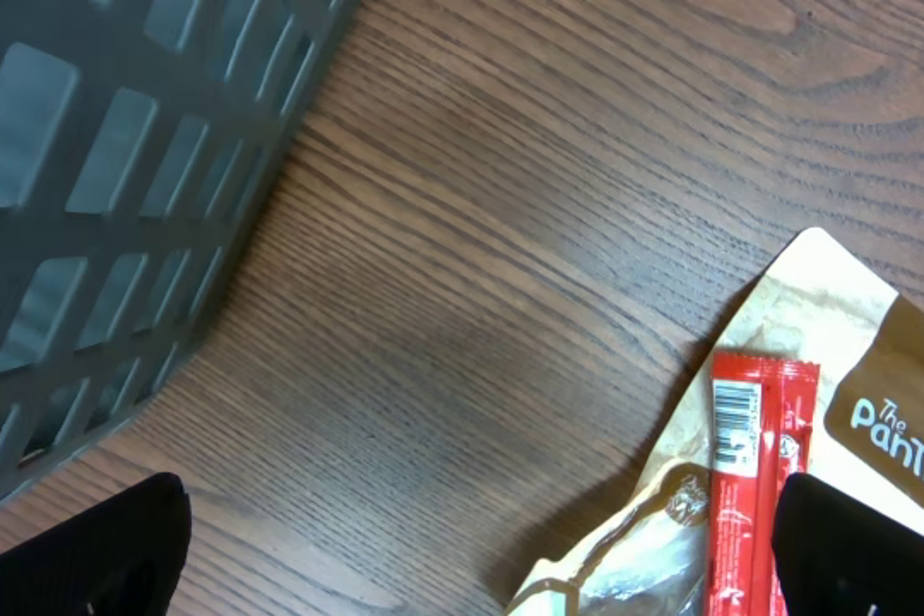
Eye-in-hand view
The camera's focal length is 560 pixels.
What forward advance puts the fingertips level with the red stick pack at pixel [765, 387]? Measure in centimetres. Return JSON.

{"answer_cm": 9.1}

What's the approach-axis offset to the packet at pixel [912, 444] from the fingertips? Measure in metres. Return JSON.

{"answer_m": 0.085}

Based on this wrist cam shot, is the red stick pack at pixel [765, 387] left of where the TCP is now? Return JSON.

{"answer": false}

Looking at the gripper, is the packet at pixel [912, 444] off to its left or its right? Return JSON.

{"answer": "right"}

